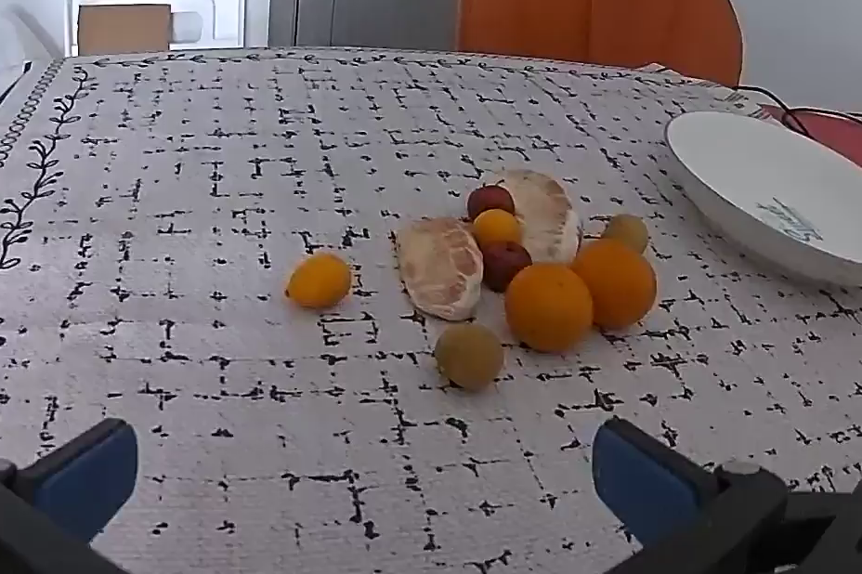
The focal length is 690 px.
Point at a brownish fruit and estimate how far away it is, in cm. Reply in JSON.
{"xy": [506, 259], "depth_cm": 32.8}
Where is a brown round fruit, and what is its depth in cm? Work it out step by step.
Position in the image: (470, 356)
Edge pixels: (439, 338), (499, 372)
Span in the image = √((499 − 439)² + (372 − 338)²) = 69 px
Actual span ≈ 2.8 cm
Distance = focal length × actual span / span in the image = 690 × 2.8 / 69 = 28.0 cm
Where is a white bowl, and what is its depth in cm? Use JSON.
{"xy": [785, 197], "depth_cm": 45.1}
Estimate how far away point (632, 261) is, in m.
0.304
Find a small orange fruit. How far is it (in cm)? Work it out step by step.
Position in the image: (548, 306)
Edge pixels: (505, 307), (592, 307)
Span in the image = 592 − 505 = 87 px
Actual span ≈ 3.8 cm
Distance = focal length × actual span / span in the image = 690 × 3.8 / 87 = 30.1 cm
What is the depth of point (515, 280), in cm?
29.8
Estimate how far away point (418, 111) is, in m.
0.491
